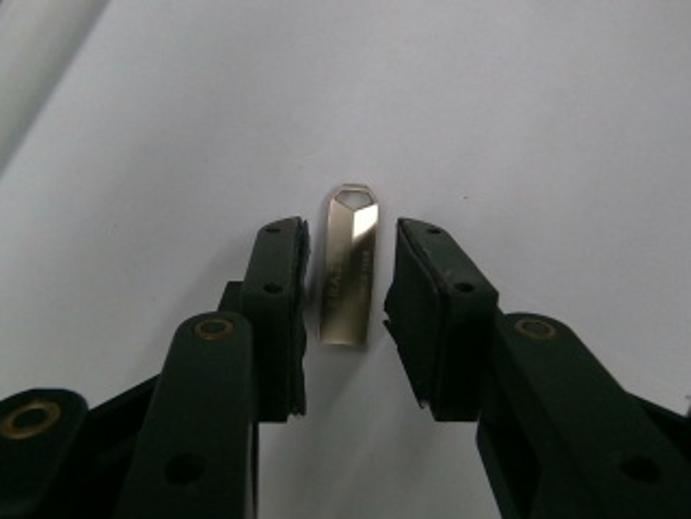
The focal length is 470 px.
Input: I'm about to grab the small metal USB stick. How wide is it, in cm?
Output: 1.2cm
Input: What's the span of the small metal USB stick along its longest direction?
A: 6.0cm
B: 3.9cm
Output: B: 3.9cm
